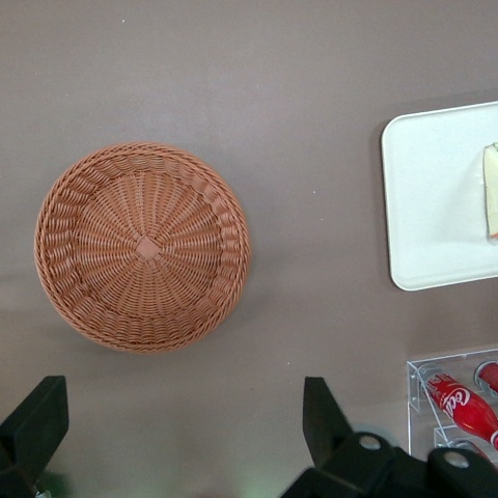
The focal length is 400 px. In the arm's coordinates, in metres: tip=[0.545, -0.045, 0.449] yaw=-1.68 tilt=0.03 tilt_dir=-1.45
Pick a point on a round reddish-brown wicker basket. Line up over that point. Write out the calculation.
Round reddish-brown wicker basket: pixel (143, 244)
Spot straight below the gripper: (198, 243)
Gap right in the image ≈ -0.080 m
Gap up in the image ≈ 0.000 m
Image right, in the arm's axes = (cos(yaw), sin(yaw)) = (cos(-1.68), sin(-1.68)) = (-0.109, -0.994)
Image up, in the arm's axes = (-sin(yaw), cos(yaw)) = (0.994, -0.109)
Move = gap right × image right + gap up × image up = -0.080 × (-0.109, -0.994) + 0.000 × (0.994, -0.109) = (0.009, 0.080) m
Goal = tip + move = (0.545, -0.045) + (0.009, 0.080) = (0.554, 0.035) m
Distance to move = √(0.009² + 0.080²) = 0.081 m
Lined up before the move (within 0.02 m)? 0.081 ≥ 0.02, so no
